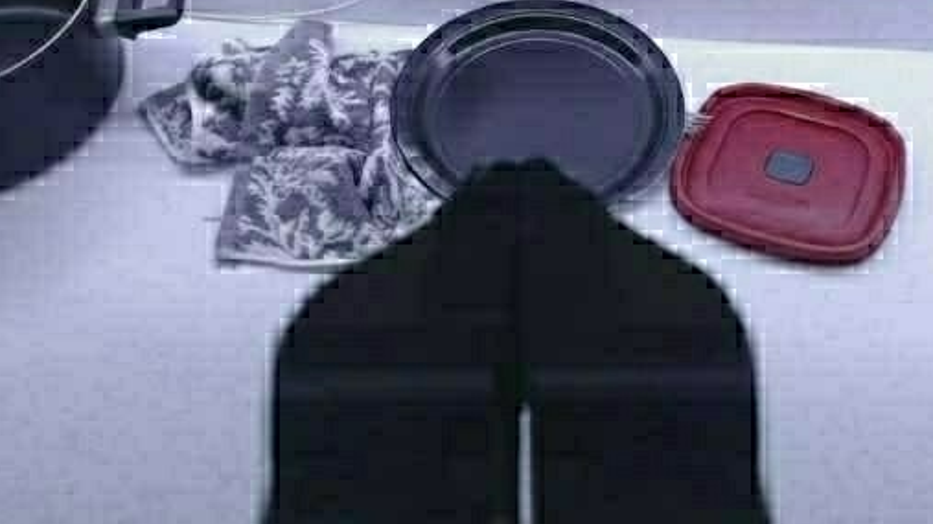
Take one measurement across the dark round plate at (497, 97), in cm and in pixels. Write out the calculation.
Physical size ≈ 21.3 cm
Edges: (392, 96), (683, 99)
Apparent size = √((683 − 392)² + (99 − 96)²) = 291 px
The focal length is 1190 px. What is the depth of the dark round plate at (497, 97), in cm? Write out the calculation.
Depth = focal length × physical size / apparent size = 1190 × 21.3 / 291 = 87.1 cm
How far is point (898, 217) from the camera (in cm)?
81.6
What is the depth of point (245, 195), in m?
0.820
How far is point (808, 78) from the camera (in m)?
0.914
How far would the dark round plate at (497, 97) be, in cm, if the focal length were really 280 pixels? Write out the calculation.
Depth = focal length × physical size / apparent size = 280 × 21.3 / 291 = 20.5 cm
